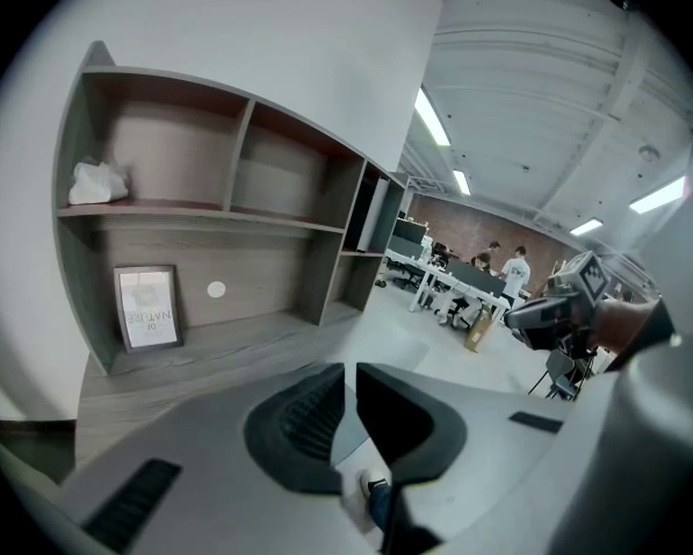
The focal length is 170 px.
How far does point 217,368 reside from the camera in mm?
327

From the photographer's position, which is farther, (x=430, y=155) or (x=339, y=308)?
(x=430, y=155)

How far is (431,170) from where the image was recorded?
12.003 feet

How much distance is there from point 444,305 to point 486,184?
311.9 cm

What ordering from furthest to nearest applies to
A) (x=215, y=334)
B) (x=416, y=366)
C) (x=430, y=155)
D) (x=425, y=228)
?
(x=430, y=155) > (x=425, y=228) > (x=416, y=366) > (x=215, y=334)

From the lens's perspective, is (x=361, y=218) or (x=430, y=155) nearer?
(x=361, y=218)

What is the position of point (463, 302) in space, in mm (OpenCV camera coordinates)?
(1849, 393, 2435)

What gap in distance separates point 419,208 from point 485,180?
2356mm

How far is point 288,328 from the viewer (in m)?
0.546

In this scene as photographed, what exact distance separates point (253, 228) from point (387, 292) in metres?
2.945

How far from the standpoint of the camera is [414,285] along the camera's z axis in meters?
3.709

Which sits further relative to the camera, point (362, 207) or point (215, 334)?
point (362, 207)

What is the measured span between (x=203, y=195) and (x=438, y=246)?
14.300 feet

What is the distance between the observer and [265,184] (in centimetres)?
40.0

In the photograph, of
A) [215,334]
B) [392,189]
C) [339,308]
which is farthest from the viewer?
[339,308]

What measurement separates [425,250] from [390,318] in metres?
1.285

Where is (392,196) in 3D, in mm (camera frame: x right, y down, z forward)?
(182, -319, 640)

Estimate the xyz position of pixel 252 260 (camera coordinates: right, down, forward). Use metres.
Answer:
(-0.272, -0.049, 0.469)

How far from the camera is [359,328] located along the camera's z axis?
0.661 meters

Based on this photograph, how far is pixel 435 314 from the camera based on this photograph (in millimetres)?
2820

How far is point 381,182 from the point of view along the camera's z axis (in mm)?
500

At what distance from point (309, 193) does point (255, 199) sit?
0.165 metres

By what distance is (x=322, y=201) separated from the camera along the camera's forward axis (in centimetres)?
53.6
